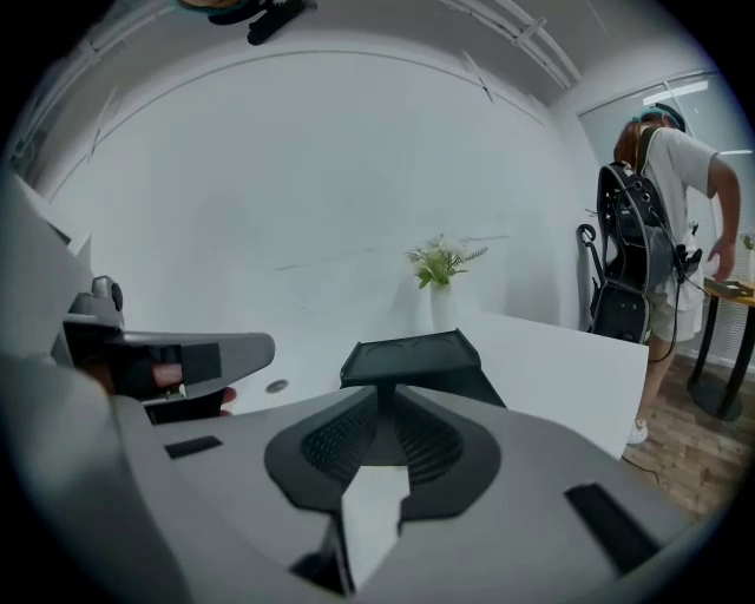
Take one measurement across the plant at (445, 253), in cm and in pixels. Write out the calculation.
True span ≈ 10.1 cm
Edge pixels: (437, 237), (457, 274)
Span in pixels = sqrt((457 - 437)^2 + (274 - 237)^2) = 42 px
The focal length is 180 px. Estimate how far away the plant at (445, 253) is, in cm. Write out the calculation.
Depth = focal length * true span / span in pixels = 180 * 10.1 / 42 = 43.3 cm
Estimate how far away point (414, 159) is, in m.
0.54
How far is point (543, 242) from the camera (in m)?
0.81
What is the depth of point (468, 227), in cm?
63.1
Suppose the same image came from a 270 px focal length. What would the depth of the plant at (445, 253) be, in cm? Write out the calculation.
Depth = focal length * true span / span in pixels = 270 * 10.1 / 42 = 64.9 cm
